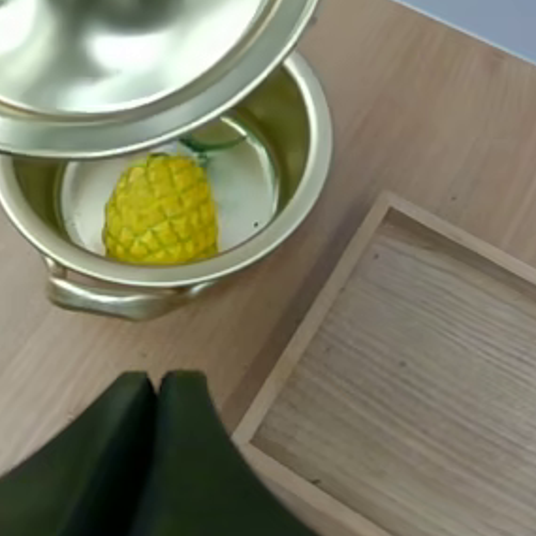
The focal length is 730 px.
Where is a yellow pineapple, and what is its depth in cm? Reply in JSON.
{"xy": [158, 217], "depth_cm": 34.4}
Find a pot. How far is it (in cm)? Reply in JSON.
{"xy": [268, 177], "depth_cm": 41.9}
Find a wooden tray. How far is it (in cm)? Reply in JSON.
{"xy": [482, 431], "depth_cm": 35.0}
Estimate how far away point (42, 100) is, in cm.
24.7
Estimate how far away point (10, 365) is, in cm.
36.8
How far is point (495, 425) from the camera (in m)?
0.35
